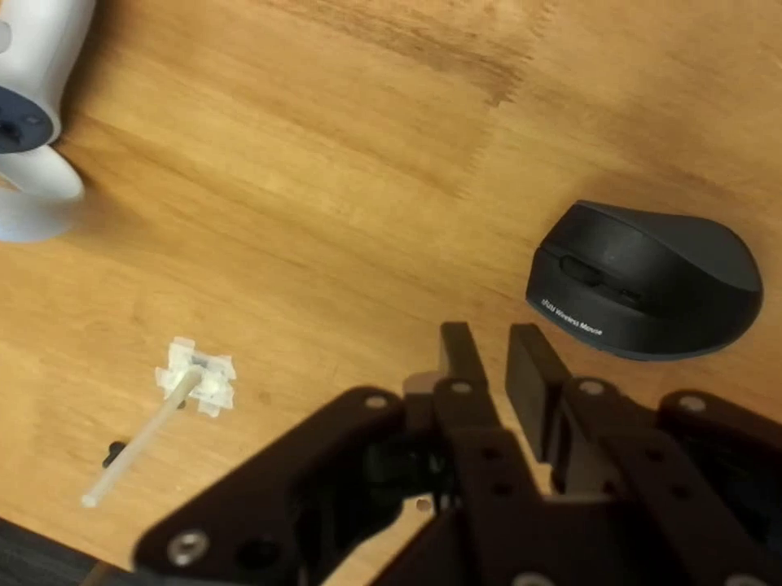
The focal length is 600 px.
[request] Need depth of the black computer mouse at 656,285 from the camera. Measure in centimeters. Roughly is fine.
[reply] 25 cm
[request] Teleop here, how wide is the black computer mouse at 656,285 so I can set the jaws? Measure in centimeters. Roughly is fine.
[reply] 7 cm
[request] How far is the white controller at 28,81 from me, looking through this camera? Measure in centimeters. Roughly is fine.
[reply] 27 cm
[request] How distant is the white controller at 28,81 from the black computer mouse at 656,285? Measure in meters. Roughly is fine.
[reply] 0.29 m
